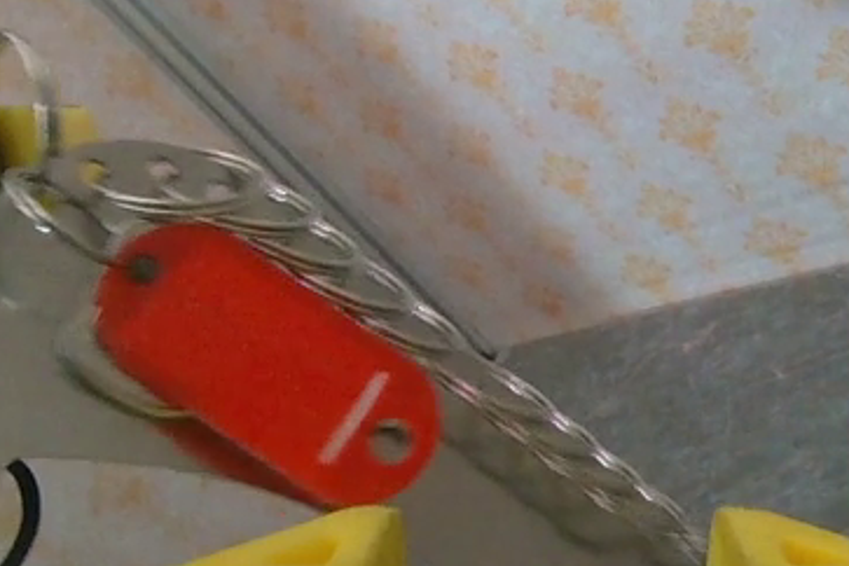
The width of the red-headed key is 2.1 centimetres.
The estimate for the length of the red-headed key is 4.7 centimetres.
